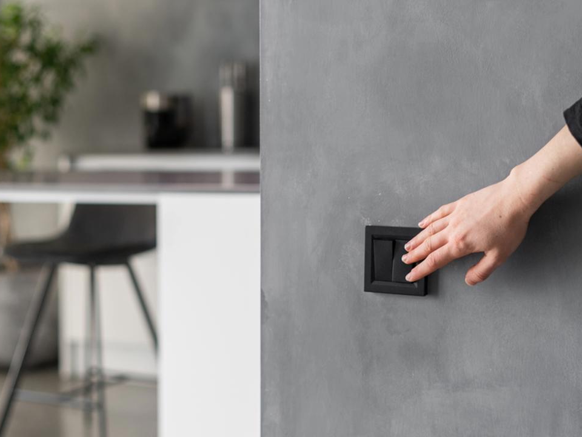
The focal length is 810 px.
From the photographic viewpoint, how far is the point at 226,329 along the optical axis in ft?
4.83

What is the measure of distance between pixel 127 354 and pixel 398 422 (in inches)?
110

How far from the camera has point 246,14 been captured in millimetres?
4375

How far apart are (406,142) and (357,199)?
0.09 meters

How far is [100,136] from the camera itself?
4.75 meters

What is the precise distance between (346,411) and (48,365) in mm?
3145

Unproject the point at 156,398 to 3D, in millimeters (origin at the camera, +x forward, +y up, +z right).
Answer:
(3391, -745, -559)

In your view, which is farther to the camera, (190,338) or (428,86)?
(190,338)

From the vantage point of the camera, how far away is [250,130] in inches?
169

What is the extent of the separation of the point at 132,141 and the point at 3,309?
131 cm

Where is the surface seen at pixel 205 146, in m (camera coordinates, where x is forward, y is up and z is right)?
(4.56, 0.40, -0.48)

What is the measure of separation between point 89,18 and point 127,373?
2.18 m

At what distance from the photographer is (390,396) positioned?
3.23ft

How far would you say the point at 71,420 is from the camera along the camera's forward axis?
10.1 ft

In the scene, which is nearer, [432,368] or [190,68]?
[432,368]

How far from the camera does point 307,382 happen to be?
1030mm

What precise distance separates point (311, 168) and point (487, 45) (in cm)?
26

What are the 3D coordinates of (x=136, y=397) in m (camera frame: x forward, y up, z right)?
(3.42, -0.75, -0.65)

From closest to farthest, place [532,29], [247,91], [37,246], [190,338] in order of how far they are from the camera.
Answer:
1. [532,29]
2. [190,338]
3. [37,246]
4. [247,91]

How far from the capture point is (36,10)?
4.29 metres

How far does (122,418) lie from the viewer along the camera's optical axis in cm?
312

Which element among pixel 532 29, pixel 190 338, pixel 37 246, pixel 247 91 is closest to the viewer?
pixel 532 29

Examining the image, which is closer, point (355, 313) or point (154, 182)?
point (355, 313)
